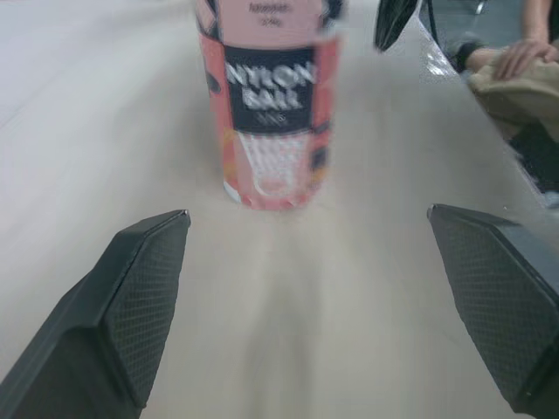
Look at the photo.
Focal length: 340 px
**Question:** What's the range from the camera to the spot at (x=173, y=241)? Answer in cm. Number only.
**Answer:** 8.8

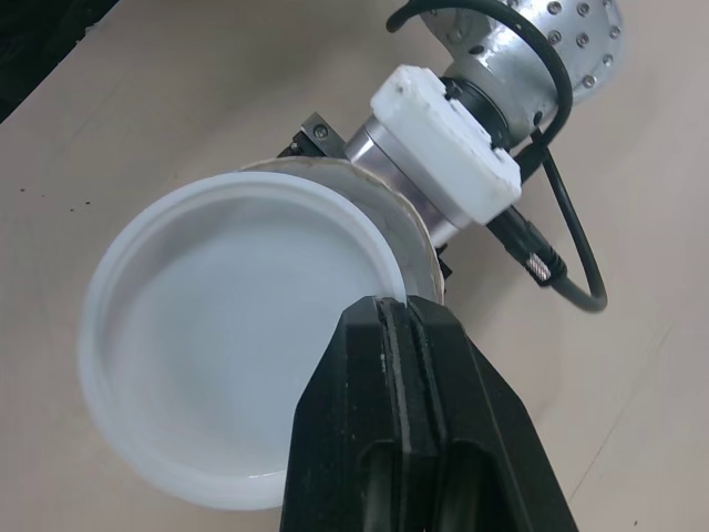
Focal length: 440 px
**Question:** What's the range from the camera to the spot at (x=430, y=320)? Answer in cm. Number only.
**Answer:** 7.6

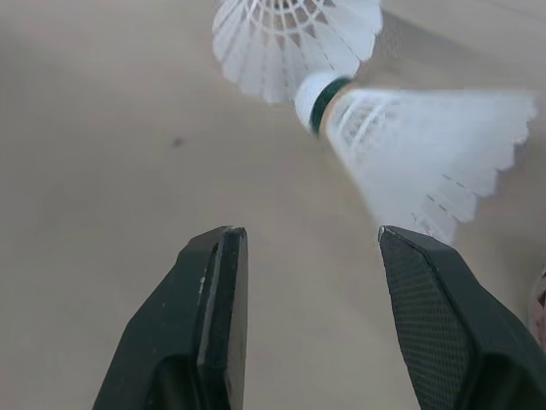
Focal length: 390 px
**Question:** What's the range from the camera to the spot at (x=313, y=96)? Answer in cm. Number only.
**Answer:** 14.8

